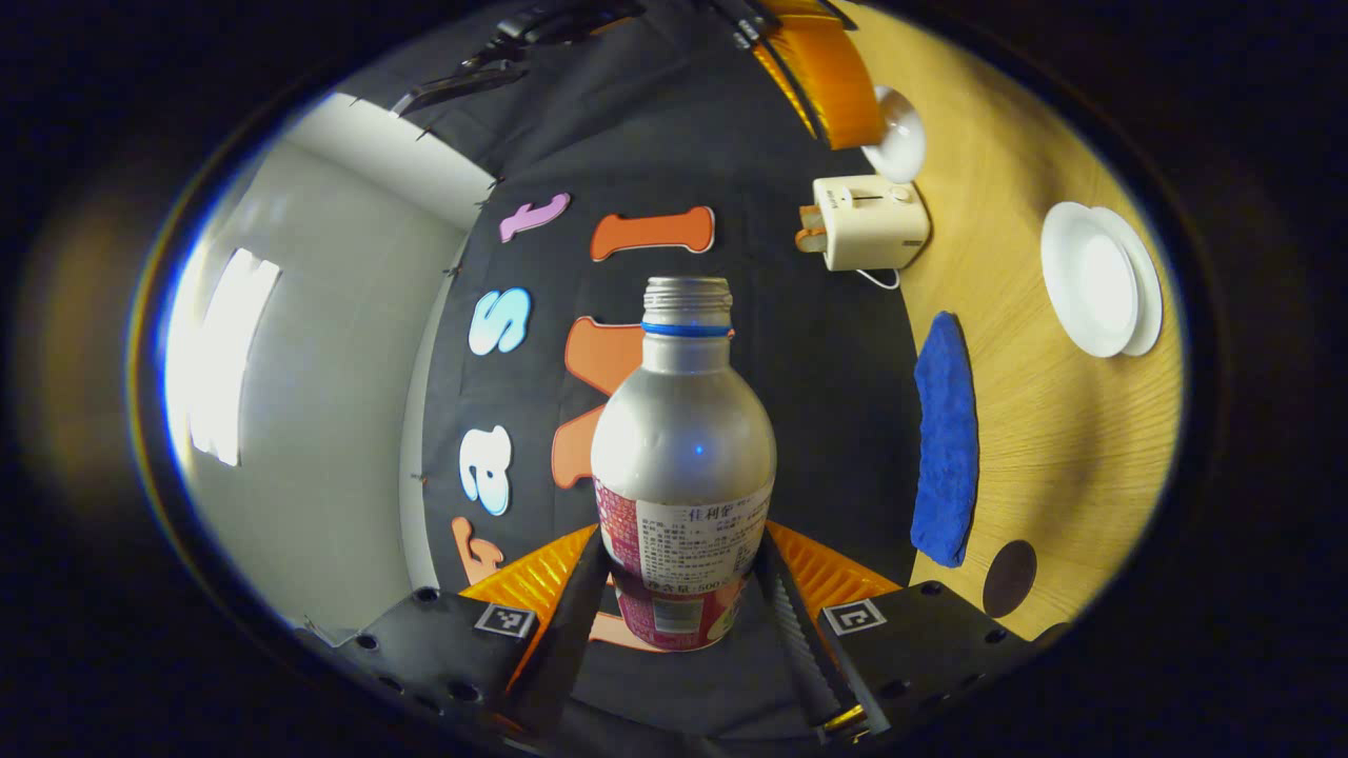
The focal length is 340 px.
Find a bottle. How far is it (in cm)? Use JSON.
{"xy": [686, 443], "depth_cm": 8.7}
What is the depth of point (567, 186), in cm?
78.1
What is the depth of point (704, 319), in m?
0.091
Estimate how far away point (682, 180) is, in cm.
61.2
